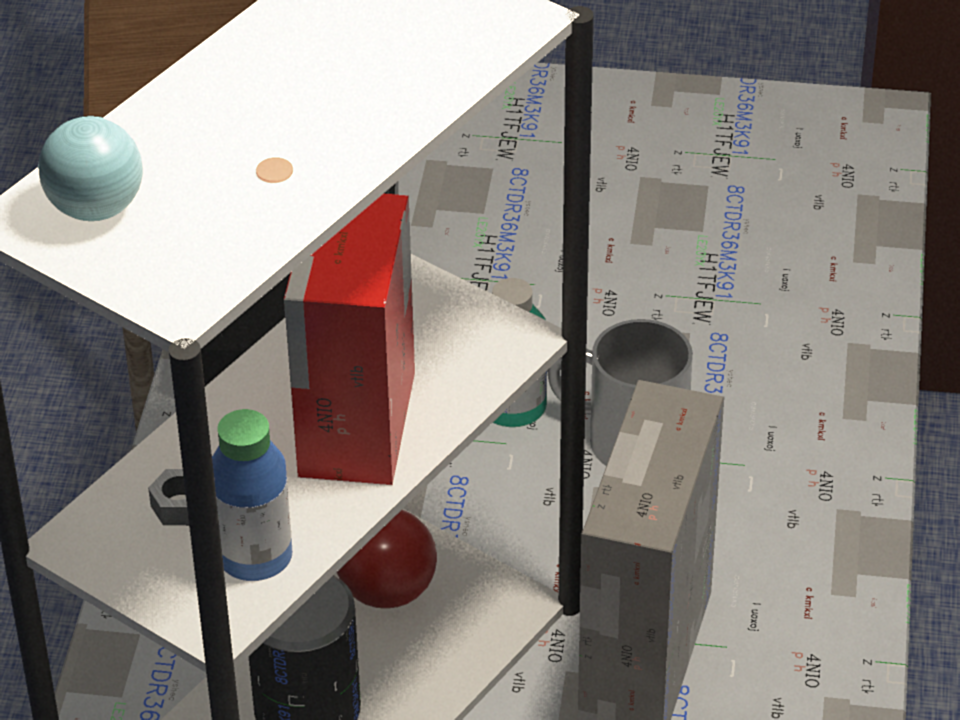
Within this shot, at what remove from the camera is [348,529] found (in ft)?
5.818

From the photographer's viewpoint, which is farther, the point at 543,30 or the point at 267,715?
the point at 267,715

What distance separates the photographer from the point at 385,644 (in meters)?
2.048

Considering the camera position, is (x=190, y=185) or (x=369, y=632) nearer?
(x=190, y=185)

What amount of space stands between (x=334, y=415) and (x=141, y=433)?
0.484 m

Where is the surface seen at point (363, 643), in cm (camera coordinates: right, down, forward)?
(-8.2, 20.0, 204.9)

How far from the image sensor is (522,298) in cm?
214.9

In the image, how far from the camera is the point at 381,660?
2.037 metres

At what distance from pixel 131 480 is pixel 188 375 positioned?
30.5 centimetres

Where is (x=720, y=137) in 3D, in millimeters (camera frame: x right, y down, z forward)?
(205, -189, 2466)

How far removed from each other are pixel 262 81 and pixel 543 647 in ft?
1.820

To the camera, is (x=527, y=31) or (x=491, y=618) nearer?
(x=527, y=31)

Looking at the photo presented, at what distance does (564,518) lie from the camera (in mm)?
2009

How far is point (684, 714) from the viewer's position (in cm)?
201.1

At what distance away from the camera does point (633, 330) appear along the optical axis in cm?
217.1

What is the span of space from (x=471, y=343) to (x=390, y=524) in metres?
0.203

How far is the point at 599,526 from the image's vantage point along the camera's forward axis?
1.868 m
